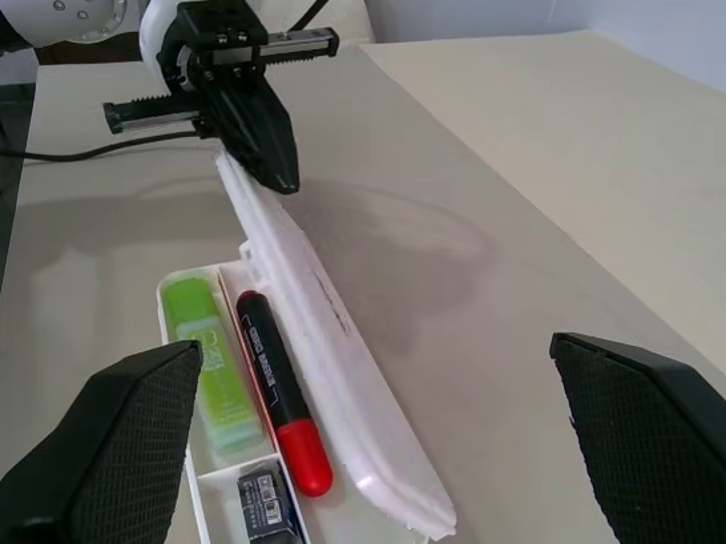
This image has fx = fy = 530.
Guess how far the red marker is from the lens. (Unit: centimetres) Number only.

23.8

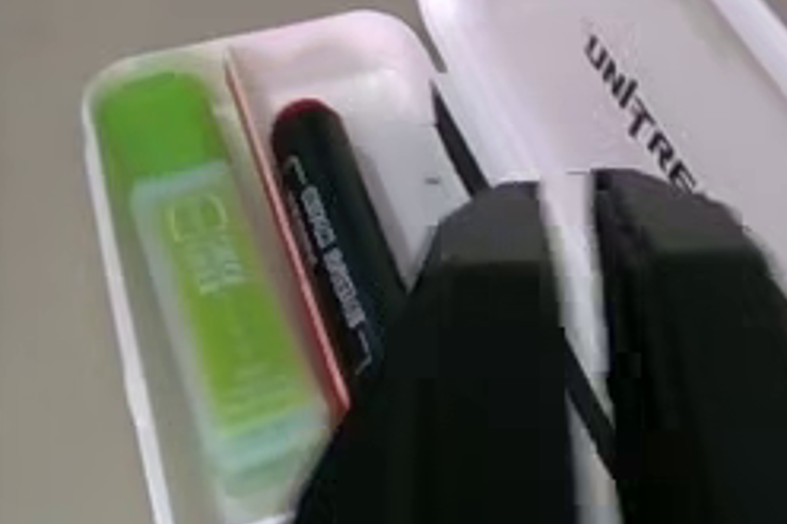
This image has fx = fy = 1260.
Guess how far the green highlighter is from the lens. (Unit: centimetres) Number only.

24.7

